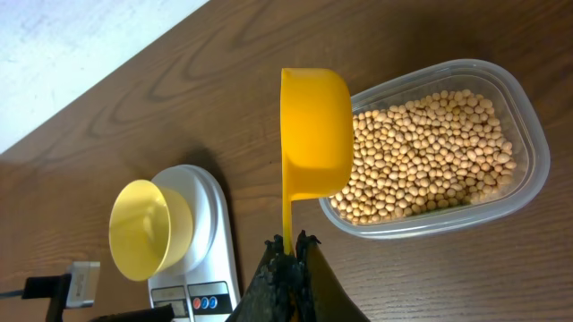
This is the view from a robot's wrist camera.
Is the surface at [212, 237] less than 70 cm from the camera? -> Yes
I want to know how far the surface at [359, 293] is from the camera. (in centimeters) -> Its depth is about 29.0 cm.
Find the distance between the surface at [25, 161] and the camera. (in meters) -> 0.730 m, roughly.
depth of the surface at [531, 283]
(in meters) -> Maybe 0.228 m.
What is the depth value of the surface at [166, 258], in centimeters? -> That's 31.5 cm.
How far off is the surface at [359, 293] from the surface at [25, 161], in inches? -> Around 34.0 in.
